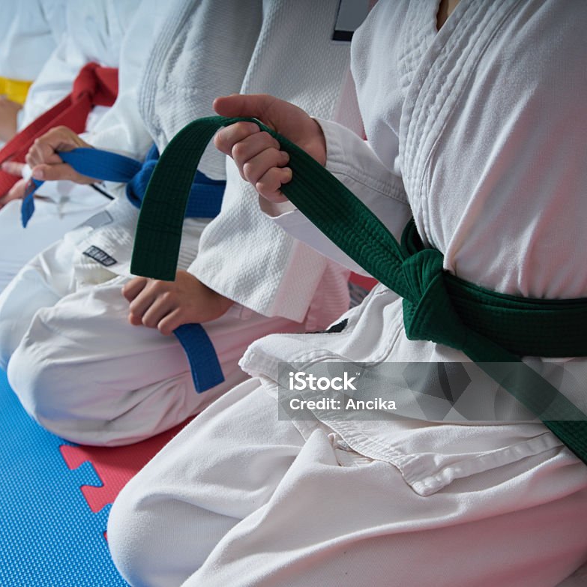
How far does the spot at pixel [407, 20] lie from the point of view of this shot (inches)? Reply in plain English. From the viewpoint of this photo, the spot at pixel [407, 20] is 41.5 in away.
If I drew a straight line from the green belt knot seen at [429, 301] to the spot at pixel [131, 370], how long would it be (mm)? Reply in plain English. Measured point to point, the green belt knot seen at [429, 301] and the spot at pixel [131, 370] are 444 mm apart.
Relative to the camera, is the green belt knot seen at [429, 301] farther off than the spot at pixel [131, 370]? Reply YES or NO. NO
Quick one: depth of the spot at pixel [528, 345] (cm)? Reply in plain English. The distance between the lens and the spot at pixel [528, 345] is 102.1 cm.
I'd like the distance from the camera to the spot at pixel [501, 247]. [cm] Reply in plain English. In camera coordinates, the spot at pixel [501, 247] has a depth of 101.3 cm.
